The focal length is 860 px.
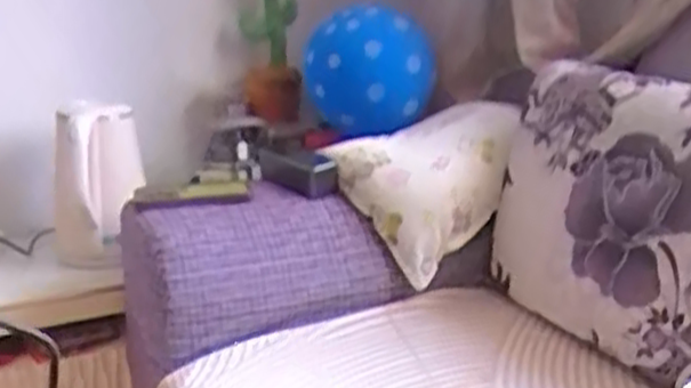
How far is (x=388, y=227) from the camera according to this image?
3.932 ft

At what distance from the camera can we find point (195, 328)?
3.537ft

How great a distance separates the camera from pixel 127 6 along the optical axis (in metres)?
1.437

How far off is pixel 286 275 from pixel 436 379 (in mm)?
254

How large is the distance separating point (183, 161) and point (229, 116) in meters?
0.115

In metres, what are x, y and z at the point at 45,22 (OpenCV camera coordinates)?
(-0.515, -0.295, 1.481)

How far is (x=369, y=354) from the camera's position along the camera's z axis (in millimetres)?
1115

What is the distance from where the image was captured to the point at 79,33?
1464mm

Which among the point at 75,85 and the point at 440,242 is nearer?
the point at 440,242

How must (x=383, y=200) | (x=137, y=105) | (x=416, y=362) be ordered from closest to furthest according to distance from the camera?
1. (x=416, y=362)
2. (x=383, y=200)
3. (x=137, y=105)

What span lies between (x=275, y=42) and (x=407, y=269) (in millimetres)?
569

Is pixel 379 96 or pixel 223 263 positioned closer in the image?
pixel 223 263

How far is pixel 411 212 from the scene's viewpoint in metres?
1.183

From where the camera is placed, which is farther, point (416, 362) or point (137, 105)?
point (137, 105)

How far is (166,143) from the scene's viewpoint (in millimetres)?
1412

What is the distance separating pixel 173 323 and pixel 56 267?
36.2 centimetres

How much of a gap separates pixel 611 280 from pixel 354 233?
0.358 metres

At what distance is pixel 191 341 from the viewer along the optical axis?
1075 mm

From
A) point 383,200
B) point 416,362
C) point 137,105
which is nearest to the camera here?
point 416,362

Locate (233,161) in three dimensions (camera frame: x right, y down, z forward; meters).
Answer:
(-0.184, -0.053, 1.413)

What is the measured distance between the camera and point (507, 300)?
4.014 feet

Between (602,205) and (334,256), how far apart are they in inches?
14.25

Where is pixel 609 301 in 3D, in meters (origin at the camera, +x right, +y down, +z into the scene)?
(0.317, 0.130, 1.035)
